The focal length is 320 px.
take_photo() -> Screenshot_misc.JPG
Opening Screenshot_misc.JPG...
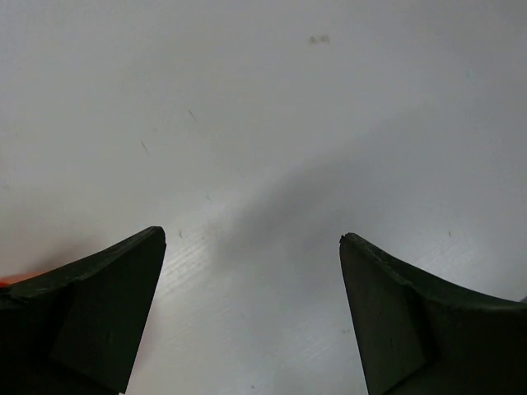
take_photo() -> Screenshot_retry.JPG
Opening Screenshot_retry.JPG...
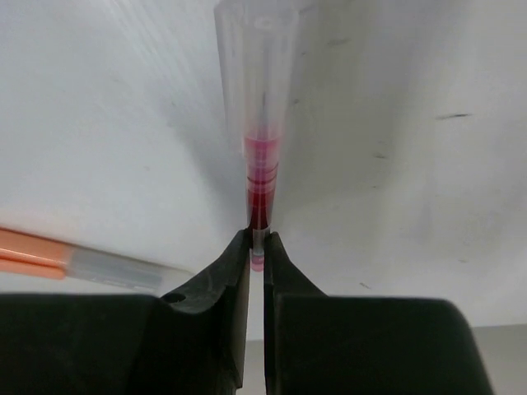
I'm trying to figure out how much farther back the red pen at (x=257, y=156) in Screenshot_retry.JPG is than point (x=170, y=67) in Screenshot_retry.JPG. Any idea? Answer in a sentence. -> With point (x=170, y=67) in Screenshot_retry.JPG set to zero depth, the red pen at (x=257, y=156) in Screenshot_retry.JPG sits at 2.1 centimeters.
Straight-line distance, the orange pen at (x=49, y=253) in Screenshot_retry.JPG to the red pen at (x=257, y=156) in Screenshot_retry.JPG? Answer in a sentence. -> The straight-line distance between the orange pen at (x=49, y=253) in Screenshot_retry.JPG and the red pen at (x=257, y=156) in Screenshot_retry.JPG is 14.0 centimeters.
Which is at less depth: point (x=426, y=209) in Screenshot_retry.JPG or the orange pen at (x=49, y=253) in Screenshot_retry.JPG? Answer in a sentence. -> In the depth comparison of point (x=426, y=209) in Screenshot_retry.JPG and the orange pen at (x=49, y=253) in Screenshot_retry.JPG, the closer one is point (x=426, y=209) in Screenshot_retry.JPG.
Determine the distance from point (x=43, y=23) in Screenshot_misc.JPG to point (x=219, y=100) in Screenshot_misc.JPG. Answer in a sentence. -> A string stretched from point (x=43, y=23) in Screenshot_misc.JPG to point (x=219, y=100) in Screenshot_misc.JPG would measure 21.4 centimeters.
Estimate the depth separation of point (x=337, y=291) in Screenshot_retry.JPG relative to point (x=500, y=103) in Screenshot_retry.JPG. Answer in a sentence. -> Along the optical axis, point (x=337, y=291) in Screenshot_retry.JPG is offset behind point (x=500, y=103) in Screenshot_retry.JPG by 13.2 centimeters.
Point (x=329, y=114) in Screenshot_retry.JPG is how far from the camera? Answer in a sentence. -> Point (x=329, y=114) in Screenshot_retry.JPG lies at roughly 10.6 centimeters from the camera.
